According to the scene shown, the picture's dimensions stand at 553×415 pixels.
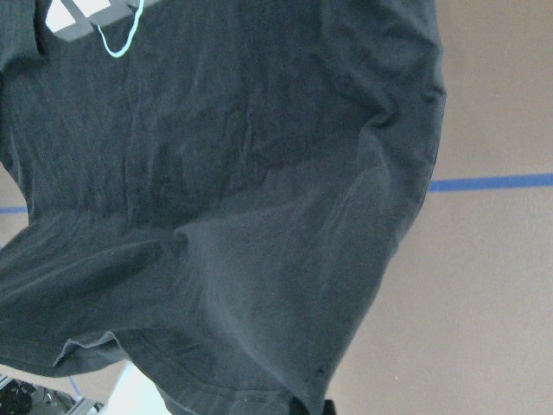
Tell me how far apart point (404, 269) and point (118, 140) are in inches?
12.67

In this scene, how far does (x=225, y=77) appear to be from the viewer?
353 millimetres

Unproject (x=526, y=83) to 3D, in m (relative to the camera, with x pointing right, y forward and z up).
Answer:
(0.170, 0.272, 0.084)

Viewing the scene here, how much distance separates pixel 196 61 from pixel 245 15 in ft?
0.21

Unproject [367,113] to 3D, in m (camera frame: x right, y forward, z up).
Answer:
(0.070, 0.312, 0.072)

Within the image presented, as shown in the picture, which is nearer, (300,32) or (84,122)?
(300,32)

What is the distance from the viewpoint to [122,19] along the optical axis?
37.2 cm

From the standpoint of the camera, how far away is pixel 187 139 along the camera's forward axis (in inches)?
15.33

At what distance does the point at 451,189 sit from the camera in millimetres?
323

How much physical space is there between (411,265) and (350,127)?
0.14 meters

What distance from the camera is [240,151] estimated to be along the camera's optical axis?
1.215 feet

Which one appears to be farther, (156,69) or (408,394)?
(408,394)

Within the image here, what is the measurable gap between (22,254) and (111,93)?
0.23 meters

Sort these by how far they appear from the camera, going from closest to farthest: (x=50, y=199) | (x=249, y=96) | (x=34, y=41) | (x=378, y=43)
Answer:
(x=378, y=43)
(x=249, y=96)
(x=34, y=41)
(x=50, y=199)

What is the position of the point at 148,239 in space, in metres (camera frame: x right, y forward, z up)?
(-0.136, 0.421, -0.035)

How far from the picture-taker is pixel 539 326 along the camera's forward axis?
1.130ft

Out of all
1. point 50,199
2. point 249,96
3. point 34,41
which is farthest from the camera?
point 50,199

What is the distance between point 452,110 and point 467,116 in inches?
0.45

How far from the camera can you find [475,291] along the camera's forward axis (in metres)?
0.35

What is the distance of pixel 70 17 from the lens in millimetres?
389

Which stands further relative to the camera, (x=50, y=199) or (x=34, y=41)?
(x=50, y=199)

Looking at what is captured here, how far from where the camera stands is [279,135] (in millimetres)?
351

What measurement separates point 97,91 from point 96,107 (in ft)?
0.06
